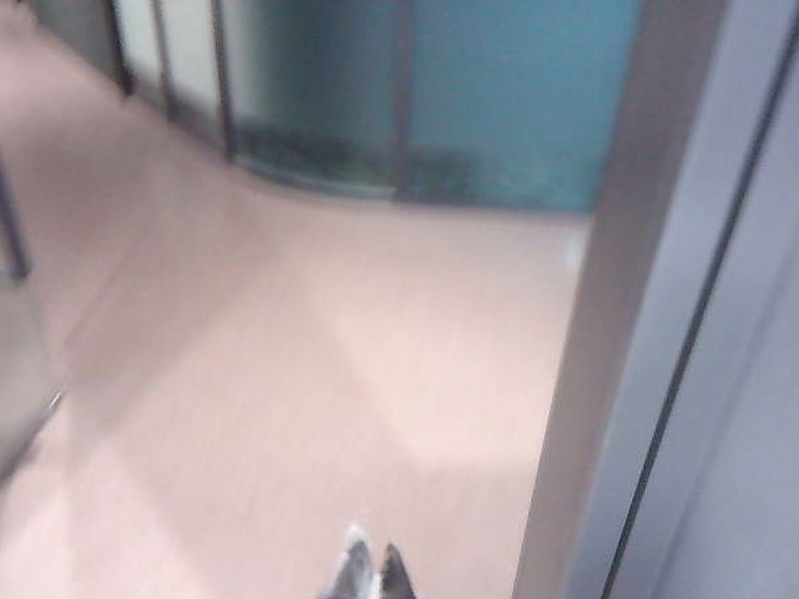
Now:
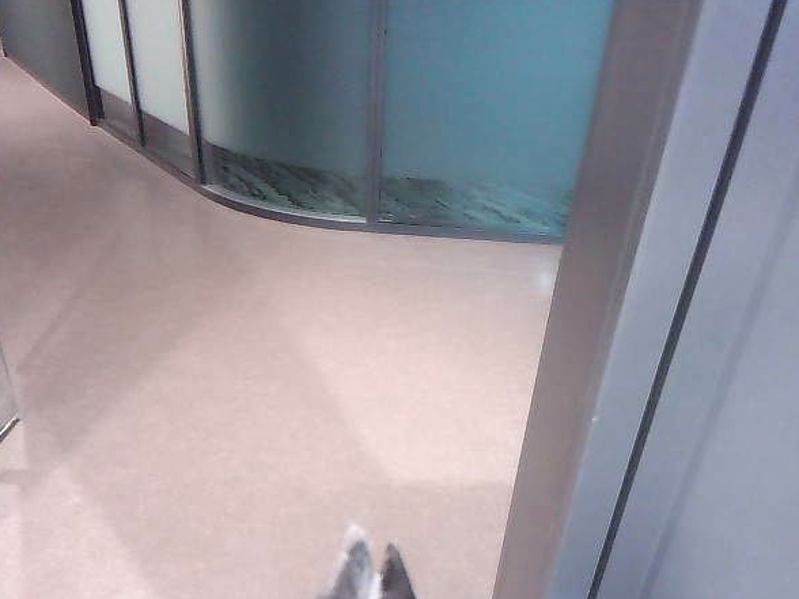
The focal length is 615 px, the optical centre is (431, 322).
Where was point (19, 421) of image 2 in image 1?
[63, 400]
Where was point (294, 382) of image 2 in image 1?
[323, 361]
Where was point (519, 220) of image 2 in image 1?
[546, 196]
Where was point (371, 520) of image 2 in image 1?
[397, 501]
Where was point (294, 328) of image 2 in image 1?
[323, 307]
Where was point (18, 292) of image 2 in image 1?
[58, 272]
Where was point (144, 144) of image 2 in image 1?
[175, 119]
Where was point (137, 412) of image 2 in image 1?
[174, 390]
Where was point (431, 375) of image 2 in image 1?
[457, 355]
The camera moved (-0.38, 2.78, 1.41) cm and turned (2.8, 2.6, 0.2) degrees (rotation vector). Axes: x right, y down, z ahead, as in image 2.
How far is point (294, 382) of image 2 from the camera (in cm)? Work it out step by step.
Same point in image 1: (323, 361)
Lens distortion: small
Corrected for the turn = (323, 361) rotated by (-2.8, -2.6, -0.2) degrees = (294, 392)
Disparity in y = 392 - 382 = 10 px
Pixels from centre = 392 - 322 = 70 px
Depth = (focal length * move down - pixels from centre * move ahead) / disparity = (615 * 2.78 - 70 * 1.41) / 10 = (1709.7 - 98.7) / 10 = 1611 / 10 = 161.1 cm
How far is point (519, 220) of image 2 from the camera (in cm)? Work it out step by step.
Same point in image 1: (546, 196)
Lens distortion: small
Corrected for the turn = (546, 196) rotated by (-2.8, -2.6, -0.2) degrees = (516, 227)
Disparity in y = 227 - 220 = 7 px, too small to triangulate
Estimated depth: about 263.6 cm
